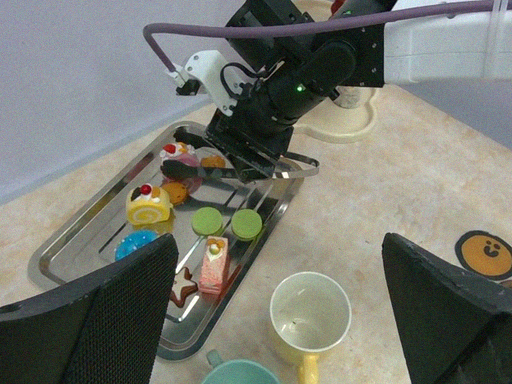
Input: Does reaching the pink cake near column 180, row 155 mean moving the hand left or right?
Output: Left
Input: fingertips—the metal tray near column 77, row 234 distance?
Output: About 446 millimetres
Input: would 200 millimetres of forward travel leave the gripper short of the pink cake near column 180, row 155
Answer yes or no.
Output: Yes
